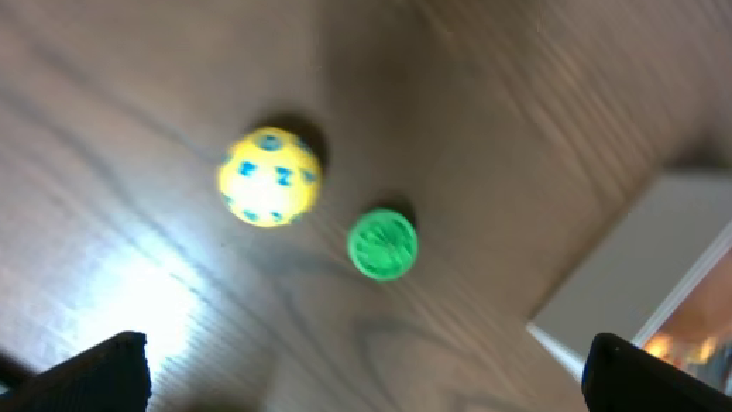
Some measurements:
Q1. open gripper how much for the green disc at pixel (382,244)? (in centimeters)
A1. 5.1

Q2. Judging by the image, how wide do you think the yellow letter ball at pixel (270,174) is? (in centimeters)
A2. 6.3

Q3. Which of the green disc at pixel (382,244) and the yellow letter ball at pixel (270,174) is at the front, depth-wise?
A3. yellow letter ball

